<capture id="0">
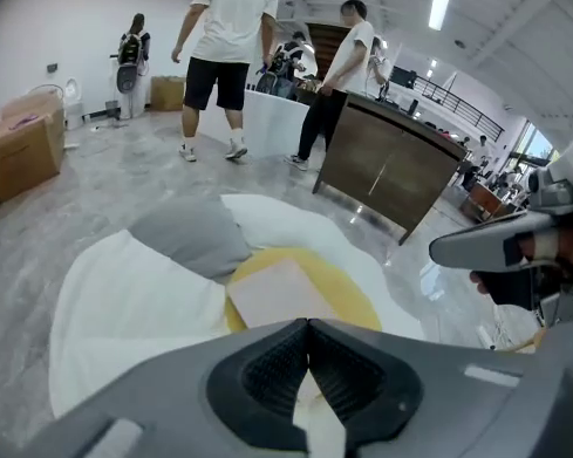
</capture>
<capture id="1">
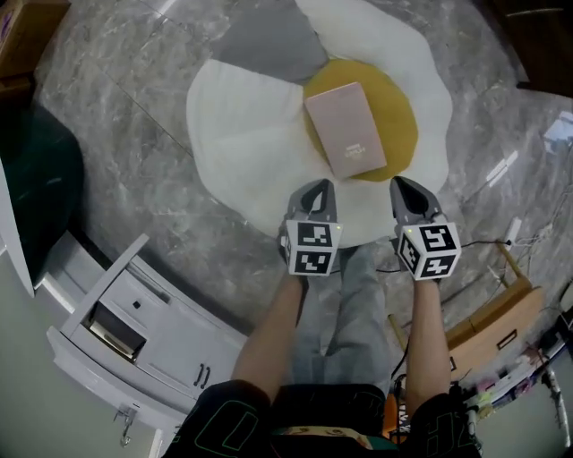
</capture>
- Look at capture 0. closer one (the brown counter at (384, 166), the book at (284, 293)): book
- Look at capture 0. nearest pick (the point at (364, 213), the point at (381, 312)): point at (381, 312)
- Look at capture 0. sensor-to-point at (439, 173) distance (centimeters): 77.0
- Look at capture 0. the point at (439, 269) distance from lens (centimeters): 98.8
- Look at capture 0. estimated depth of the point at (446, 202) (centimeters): 284.8
